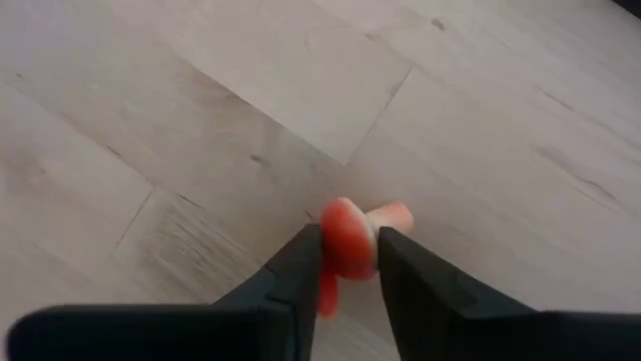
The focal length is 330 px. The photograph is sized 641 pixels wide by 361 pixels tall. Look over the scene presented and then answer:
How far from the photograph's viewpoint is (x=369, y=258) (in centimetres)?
10.5

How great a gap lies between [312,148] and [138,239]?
78 millimetres

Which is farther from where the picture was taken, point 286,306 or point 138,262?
point 138,262

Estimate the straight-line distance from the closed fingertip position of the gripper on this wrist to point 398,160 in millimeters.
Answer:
37

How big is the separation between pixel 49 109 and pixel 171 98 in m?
0.050

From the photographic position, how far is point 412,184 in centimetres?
12.6

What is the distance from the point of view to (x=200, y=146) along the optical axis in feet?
0.418

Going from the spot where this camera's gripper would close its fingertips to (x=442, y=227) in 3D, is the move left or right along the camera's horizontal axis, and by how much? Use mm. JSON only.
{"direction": "right", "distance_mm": 37}

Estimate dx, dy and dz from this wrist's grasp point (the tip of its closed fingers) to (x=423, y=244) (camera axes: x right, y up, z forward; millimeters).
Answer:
(29, -6, 17)

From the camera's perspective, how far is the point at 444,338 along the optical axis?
62 mm

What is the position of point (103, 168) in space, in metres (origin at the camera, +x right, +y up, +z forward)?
(-0.087, 0.005, 0.128)

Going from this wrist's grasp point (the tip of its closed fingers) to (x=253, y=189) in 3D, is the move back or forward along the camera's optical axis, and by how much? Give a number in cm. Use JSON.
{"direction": "forward", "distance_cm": 1.8}

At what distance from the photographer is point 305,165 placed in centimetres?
12.7

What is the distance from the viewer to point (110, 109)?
0.128 metres

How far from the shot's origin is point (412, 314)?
3.04 inches

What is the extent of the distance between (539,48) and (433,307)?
0.115 meters

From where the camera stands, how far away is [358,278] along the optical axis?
109 mm

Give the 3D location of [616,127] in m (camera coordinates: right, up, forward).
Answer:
(0.115, 0.021, 0.125)

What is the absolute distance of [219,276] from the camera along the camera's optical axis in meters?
0.128

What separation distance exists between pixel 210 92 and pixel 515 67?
0.393ft

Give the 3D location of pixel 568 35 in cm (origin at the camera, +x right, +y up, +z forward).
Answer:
(9.6, 5.7, 12.5)

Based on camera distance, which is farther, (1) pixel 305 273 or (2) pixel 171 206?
(2) pixel 171 206

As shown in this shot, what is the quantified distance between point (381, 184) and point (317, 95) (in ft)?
0.139

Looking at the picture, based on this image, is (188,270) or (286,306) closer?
(286,306)

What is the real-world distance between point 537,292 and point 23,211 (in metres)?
0.207
